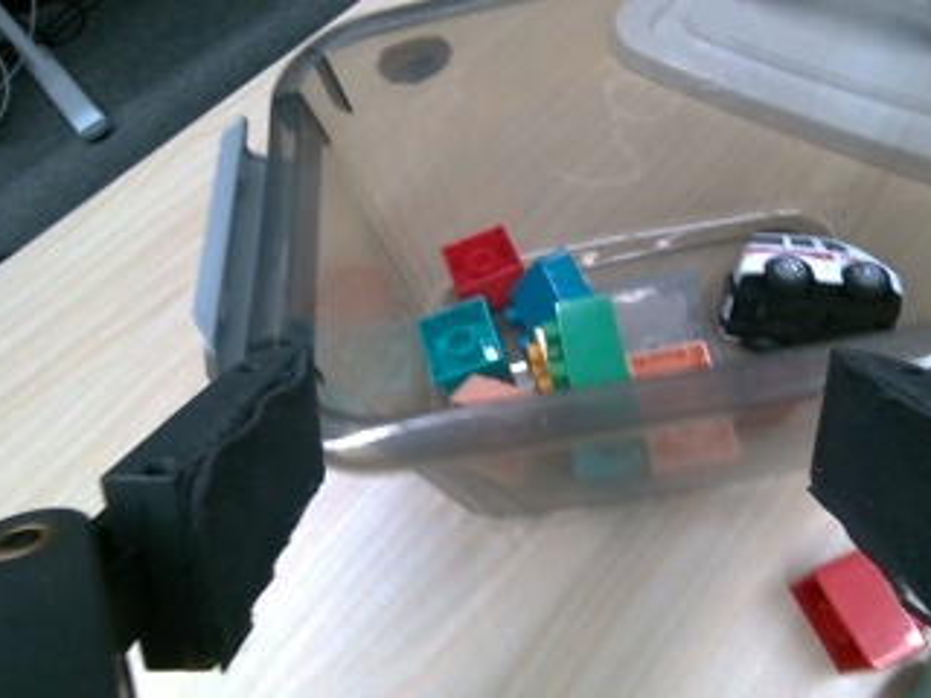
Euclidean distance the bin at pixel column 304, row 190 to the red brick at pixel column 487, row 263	11.5 cm
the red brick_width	3.2 cm
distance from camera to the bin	19.0 cm
